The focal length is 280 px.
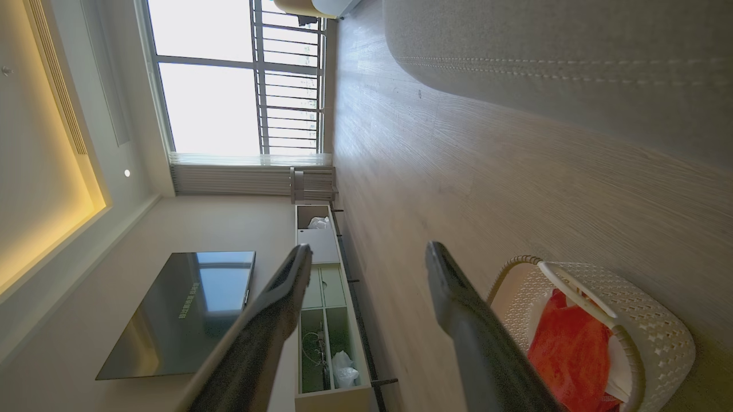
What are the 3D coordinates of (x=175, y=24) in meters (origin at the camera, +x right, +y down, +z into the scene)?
(-2.036, -1.957, 2.964)

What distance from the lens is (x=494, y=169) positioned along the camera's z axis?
26.81 inches

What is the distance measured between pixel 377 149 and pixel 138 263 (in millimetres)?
2375

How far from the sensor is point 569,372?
399 mm

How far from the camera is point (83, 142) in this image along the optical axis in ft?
8.116

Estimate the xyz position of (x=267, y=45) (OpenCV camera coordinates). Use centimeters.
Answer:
(-112.2, -185.0, 323.1)

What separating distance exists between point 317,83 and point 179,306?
2776 mm

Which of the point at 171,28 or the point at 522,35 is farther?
the point at 171,28

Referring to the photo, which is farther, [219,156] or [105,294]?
[219,156]

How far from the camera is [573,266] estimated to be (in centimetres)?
39.0

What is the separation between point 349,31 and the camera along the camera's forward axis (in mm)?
2409

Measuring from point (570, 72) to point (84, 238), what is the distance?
11.684ft

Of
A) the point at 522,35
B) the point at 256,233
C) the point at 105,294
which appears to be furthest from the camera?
the point at 256,233

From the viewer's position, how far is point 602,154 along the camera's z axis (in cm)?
43.5

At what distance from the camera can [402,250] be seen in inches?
51.56

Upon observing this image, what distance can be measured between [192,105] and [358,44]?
7.770 ft

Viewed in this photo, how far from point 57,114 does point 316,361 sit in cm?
303.9

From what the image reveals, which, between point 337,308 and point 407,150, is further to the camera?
point 337,308

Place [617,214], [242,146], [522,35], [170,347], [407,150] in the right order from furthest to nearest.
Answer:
[242,146], [170,347], [407,150], [617,214], [522,35]

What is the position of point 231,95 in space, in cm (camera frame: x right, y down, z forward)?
(-160.8, -133.7, 339.3)

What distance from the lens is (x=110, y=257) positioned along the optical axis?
2.506m

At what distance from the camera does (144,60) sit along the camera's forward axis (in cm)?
287.4

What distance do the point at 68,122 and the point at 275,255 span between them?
2.150m
